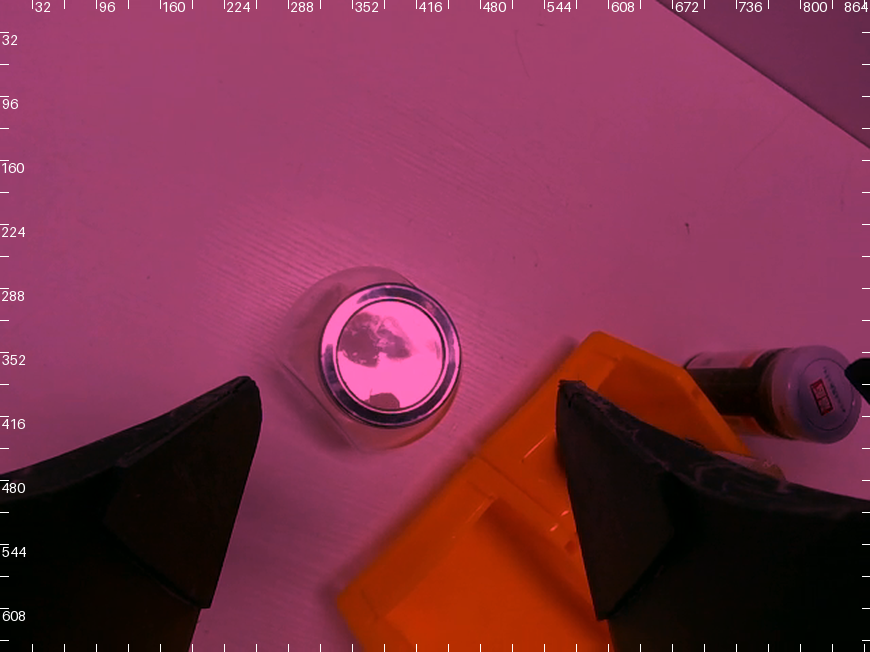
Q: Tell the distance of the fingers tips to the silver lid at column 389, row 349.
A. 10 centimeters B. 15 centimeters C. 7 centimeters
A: A. 10 centimeters
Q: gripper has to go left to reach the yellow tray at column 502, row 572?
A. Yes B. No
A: B. No
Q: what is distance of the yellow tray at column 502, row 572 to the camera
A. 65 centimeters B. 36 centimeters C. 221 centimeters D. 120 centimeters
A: B. 36 centimeters
